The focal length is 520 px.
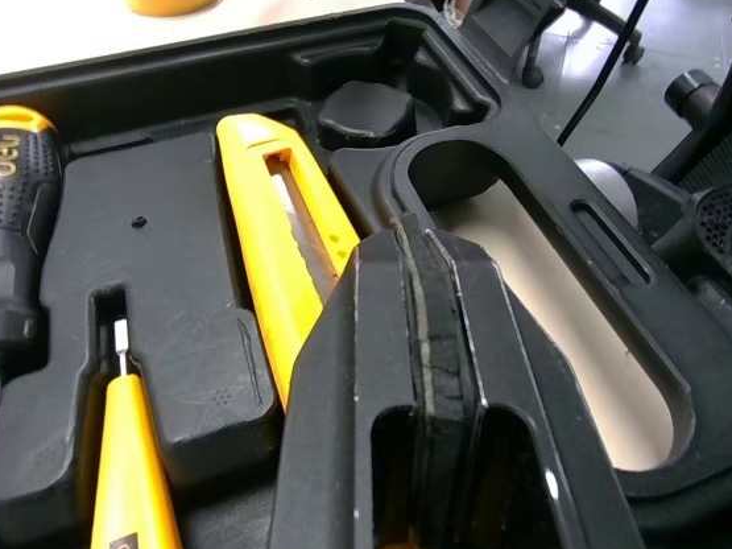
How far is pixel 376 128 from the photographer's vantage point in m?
0.17

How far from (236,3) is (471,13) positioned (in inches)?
5.42

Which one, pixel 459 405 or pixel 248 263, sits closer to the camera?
pixel 459 405

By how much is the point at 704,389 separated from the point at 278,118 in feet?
0.55

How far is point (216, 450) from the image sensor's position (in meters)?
0.11

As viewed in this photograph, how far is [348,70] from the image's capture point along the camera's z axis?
7.92 inches

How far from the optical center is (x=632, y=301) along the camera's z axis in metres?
0.12

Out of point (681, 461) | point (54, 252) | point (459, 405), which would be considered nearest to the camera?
point (459, 405)

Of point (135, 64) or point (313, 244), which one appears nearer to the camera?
point (313, 244)

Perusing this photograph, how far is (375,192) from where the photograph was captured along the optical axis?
0.473 feet

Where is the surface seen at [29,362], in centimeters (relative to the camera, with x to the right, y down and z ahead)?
(-7.8, 2.0, 12.2)

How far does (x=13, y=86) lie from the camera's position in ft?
0.56

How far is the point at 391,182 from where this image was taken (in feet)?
0.47

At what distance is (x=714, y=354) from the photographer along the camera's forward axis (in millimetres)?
109

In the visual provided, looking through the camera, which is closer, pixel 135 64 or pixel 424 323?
pixel 424 323

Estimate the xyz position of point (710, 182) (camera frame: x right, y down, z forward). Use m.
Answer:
(0.408, -0.109, 0.589)

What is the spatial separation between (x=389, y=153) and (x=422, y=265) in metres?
0.09

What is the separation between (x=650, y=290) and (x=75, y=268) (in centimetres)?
14.3

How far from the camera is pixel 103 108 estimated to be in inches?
7.12

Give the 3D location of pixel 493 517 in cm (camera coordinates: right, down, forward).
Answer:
(1.5, 2.8, 6.0)

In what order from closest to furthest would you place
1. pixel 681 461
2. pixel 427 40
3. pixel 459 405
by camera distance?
pixel 459 405 → pixel 681 461 → pixel 427 40

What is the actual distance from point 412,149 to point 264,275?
0.205 ft

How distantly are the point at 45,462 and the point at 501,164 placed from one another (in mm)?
132
